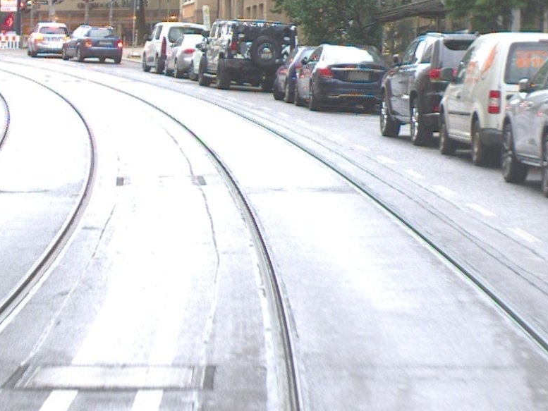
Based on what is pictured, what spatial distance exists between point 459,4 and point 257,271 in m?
50.1

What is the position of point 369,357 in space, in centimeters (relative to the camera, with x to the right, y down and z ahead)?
(50, 79, 1265)

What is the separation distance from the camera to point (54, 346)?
43.1 ft

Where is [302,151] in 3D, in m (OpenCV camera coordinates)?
(0.40, -0.75, 34.21)

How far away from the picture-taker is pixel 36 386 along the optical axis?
37.8 feet

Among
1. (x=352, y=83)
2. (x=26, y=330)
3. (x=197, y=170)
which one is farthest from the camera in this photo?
(x=352, y=83)

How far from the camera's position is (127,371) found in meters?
12.0

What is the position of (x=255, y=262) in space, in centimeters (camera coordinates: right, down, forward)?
(-14, 42, 1803)

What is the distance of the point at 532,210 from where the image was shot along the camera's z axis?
79.2ft

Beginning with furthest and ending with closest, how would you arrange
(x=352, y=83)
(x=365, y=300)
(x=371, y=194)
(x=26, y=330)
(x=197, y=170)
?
(x=352, y=83) > (x=197, y=170) > (x=371, y=194) > (x=365, y=300) > (x=26, y=330)

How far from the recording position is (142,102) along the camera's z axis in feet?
169

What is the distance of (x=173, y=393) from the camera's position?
1120 centimetres

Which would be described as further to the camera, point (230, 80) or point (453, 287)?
point (230, 80)

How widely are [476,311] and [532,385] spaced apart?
126 inches

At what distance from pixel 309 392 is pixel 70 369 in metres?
1.40

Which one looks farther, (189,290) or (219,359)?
(189,290)

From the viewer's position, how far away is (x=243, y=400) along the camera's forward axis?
1104cm

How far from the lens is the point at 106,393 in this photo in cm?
1118

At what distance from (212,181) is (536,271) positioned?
34.4ft

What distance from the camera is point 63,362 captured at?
1246 cm

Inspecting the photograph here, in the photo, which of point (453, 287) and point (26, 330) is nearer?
point (26, 330)

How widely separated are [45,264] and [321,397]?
23.7ft

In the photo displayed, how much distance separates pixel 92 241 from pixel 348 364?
801 centimetres
